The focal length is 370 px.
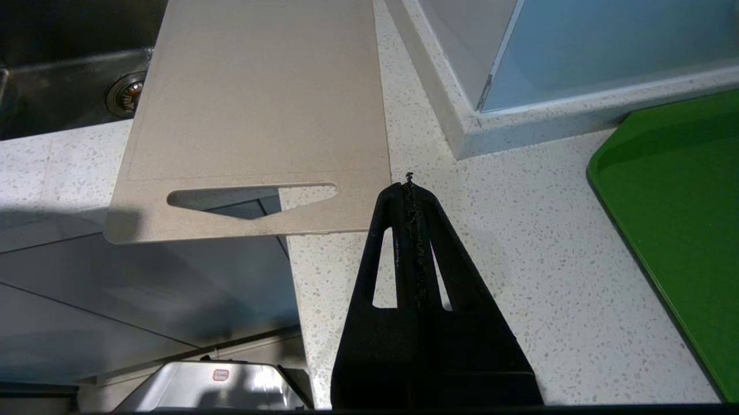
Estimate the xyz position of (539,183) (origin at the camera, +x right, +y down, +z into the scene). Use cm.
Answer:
(16.2, -2.6, 35.4)

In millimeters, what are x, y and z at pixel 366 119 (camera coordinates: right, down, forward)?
(-4, -95, 382)

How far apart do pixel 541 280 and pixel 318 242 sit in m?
0.19

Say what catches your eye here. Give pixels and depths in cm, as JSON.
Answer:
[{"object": "board", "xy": [254, 104], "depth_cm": 38.9}]

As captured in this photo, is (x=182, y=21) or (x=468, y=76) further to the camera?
(x=182, y=21)

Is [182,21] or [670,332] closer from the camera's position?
[670,332]

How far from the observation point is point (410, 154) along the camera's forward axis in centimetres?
36.6

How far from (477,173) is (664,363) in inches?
8.17

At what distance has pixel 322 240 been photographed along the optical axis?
12.84 inches

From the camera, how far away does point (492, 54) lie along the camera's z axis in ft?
0.93

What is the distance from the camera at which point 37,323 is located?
57.4 centimetres

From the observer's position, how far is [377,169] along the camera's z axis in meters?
0.35

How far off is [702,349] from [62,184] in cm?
55.7

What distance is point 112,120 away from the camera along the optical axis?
66.0 centimetres

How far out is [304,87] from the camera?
400 millimetres

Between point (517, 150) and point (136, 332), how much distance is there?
30.88 inches

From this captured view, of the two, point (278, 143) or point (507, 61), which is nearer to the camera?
point (507, 61)

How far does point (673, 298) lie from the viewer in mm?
295
